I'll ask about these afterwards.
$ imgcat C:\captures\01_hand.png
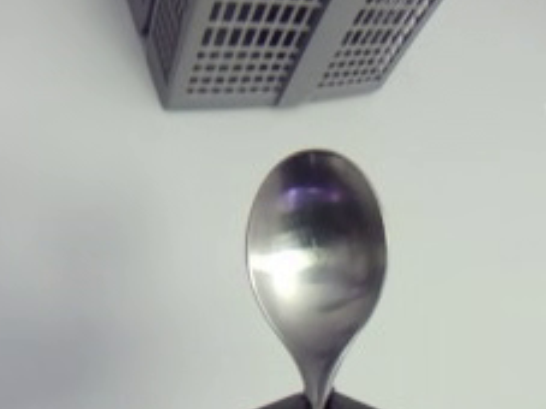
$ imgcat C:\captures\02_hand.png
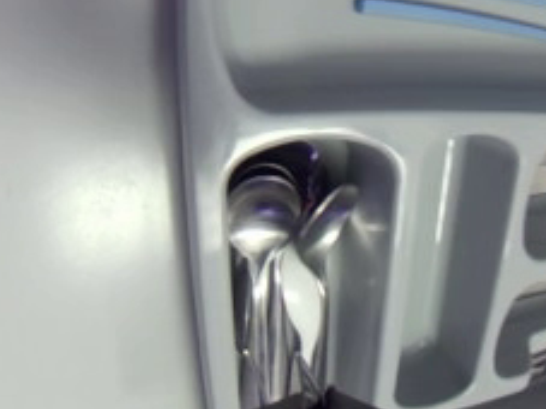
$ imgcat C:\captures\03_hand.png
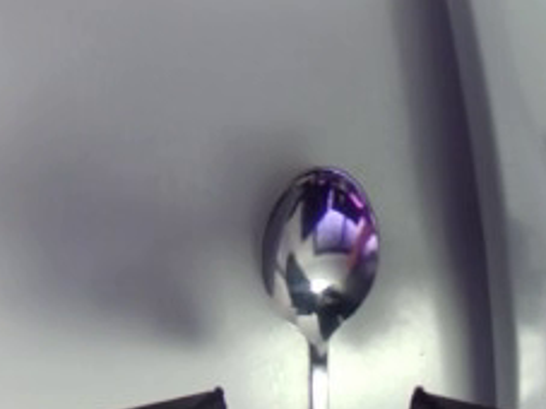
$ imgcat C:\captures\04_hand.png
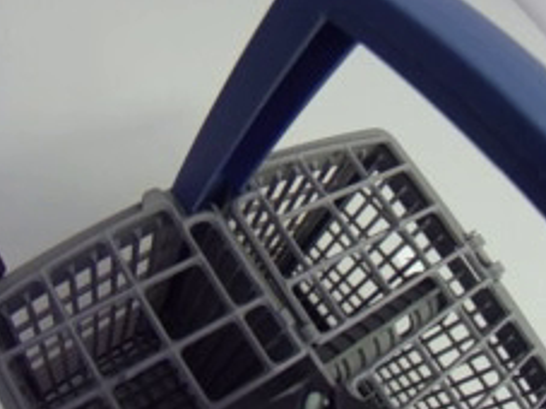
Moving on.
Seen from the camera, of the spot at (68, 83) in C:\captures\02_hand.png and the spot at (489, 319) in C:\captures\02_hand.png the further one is the spot at (489, 319) in C:\captures\02_hand.png.
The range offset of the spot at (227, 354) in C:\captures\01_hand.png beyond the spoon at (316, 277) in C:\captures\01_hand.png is 5 in.
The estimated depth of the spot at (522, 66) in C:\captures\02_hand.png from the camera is 9 in.
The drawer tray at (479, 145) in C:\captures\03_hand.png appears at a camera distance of 4 in.
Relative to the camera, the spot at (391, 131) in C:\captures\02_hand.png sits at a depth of 7 in.
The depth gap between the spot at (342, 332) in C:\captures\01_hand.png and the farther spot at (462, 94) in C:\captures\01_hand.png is 11 in.
